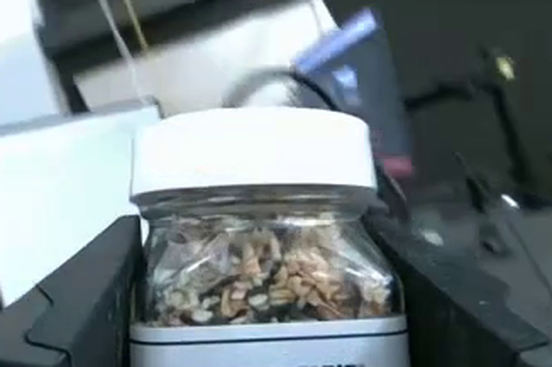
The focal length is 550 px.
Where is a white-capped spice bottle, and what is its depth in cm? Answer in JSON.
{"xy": [271, 345], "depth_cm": 7.5}
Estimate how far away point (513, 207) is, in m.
1.28
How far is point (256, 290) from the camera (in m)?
0.08
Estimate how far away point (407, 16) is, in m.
2.81
